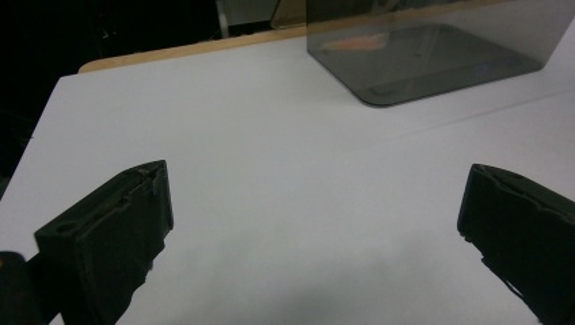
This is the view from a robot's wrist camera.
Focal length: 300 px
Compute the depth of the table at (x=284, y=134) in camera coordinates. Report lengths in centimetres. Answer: About 24.8 centimetres
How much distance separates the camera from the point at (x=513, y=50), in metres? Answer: About 0.282 metres
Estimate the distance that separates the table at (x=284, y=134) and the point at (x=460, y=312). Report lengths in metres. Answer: About 0.167 metres
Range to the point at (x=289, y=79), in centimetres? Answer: About 32.0 centimetres
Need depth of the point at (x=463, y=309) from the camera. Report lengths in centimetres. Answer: About 14.1 centimetres
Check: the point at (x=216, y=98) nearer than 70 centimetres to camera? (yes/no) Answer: Yes
